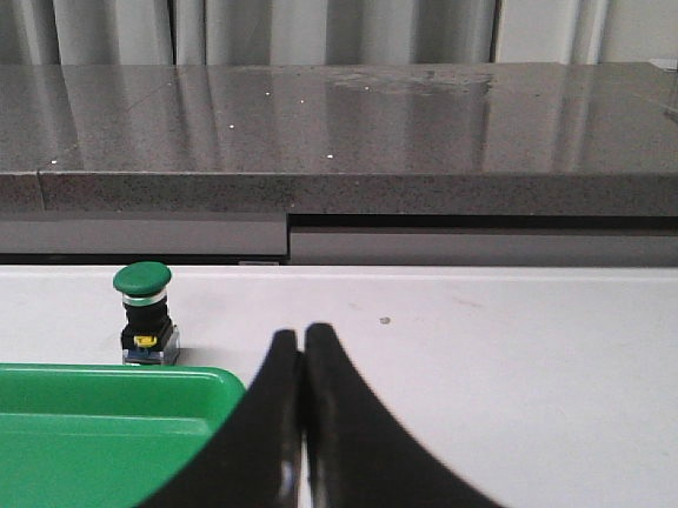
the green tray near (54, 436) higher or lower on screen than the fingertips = lower
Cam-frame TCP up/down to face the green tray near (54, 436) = down
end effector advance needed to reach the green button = 25.2 cm
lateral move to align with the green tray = left by 15.4 cm
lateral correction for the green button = left
